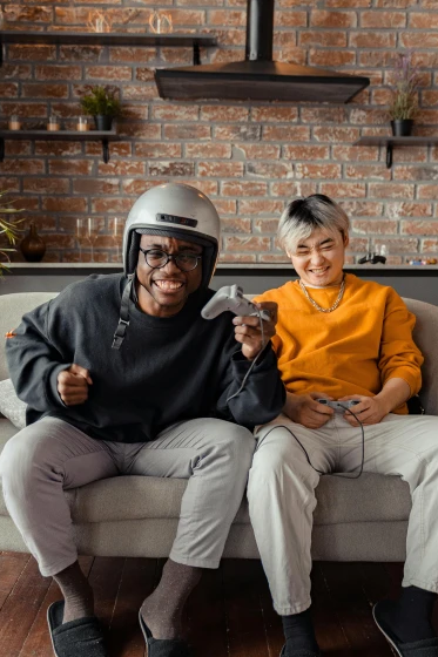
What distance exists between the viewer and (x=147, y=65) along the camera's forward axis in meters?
3.71

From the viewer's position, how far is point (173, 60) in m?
3.72

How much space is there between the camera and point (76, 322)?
71.9 inches

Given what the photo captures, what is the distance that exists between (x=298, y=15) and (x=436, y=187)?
1072mm

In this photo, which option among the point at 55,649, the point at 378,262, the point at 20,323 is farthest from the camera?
the point at 378,262

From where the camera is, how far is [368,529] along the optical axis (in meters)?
1.78

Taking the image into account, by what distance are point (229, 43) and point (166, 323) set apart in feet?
7.70

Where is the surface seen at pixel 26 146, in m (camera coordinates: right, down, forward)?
(-0.94, -0.89, 3.72)

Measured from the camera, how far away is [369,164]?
380 centimetres

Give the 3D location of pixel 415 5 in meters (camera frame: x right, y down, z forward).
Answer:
(0.95, -1.56, 3.72)

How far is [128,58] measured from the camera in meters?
3.70

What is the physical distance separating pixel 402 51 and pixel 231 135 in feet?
3.03

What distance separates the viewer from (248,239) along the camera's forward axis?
380 cm

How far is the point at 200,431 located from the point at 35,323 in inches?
19.5

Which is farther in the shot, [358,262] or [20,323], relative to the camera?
[358,262]

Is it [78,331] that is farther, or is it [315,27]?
[315,27]

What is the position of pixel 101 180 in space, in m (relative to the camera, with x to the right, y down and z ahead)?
(-0.58, -0.73, 3.75)

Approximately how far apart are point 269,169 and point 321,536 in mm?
2384

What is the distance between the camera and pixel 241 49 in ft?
12.2

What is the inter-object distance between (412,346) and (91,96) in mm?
2219

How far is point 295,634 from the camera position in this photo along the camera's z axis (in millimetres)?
1613

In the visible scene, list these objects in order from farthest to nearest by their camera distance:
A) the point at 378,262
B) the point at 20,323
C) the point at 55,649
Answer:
1. the point at 378,262
2. the point at 20,323
3. the point at 55,649

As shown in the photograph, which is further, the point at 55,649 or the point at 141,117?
the point at 141,117
